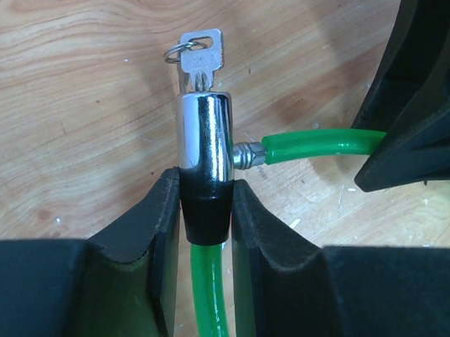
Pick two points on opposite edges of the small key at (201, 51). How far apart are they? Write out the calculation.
Actual span ~ 2.3 cm
Edge pixels: (201, 30), (201, 90)
Apparent span = 90 - 30 = 60 px
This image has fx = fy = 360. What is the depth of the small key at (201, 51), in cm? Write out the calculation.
Depth = focal length * actual span / apparent span = 360 * 2.3 / 60 = 13.8 cm
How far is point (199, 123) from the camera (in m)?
0.132
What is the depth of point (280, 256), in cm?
7.1
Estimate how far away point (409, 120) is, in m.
0.134
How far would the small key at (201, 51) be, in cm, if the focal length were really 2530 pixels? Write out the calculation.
Depth = focal length * actual span / apparent span = 2530 * 2.3 / 60 = 97.0 cm
